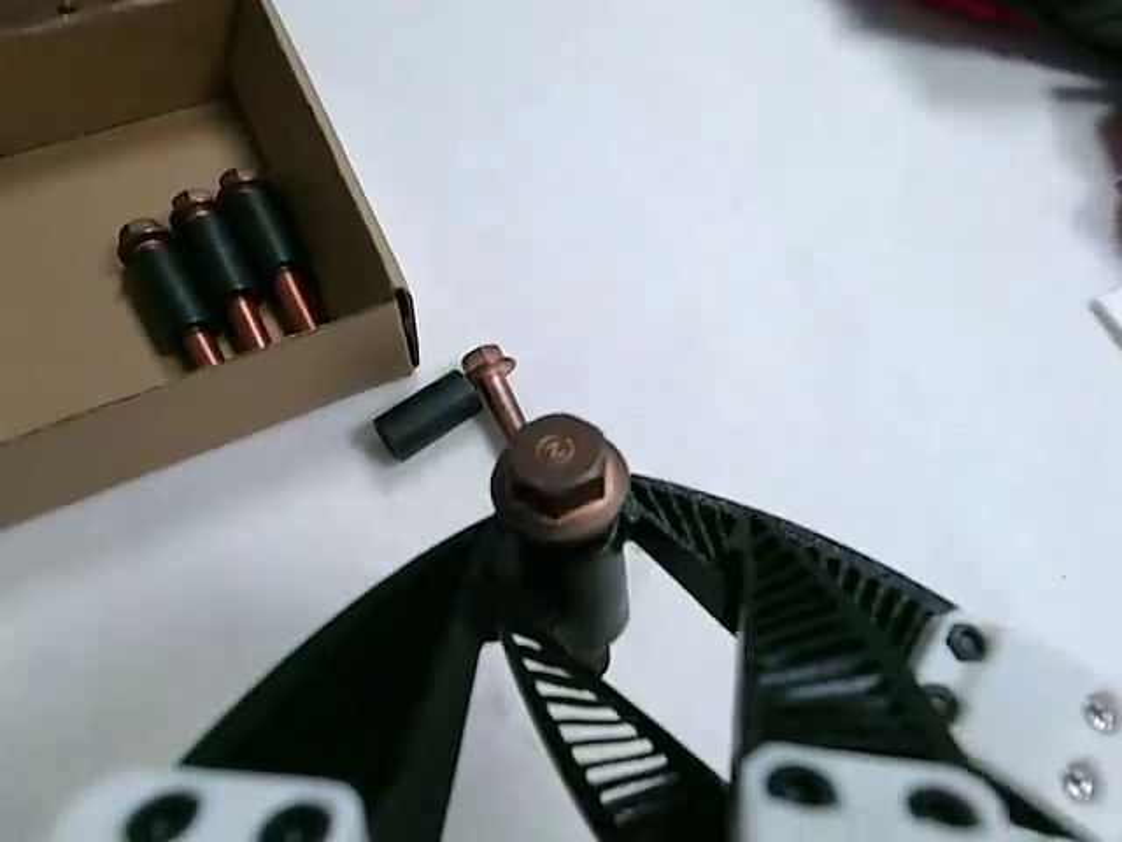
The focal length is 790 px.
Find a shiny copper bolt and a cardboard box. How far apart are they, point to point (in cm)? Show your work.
Shiny copper bolt: at (563, 478), depth ≈ 12.1 cm
Cardboard box: at (130, 97), depth ≈ 32.6 cm
Offset across the image ≈ 22.7 cm
Depth offset = 32.6 - 12.1 = 20.5 cm
Straight-line distance = √(offset across the image² + depth offset²) = √(22.7² + 20.5²) = 30.6 cm
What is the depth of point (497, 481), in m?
0.130
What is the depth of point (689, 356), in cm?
29.8
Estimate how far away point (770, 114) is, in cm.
35.1
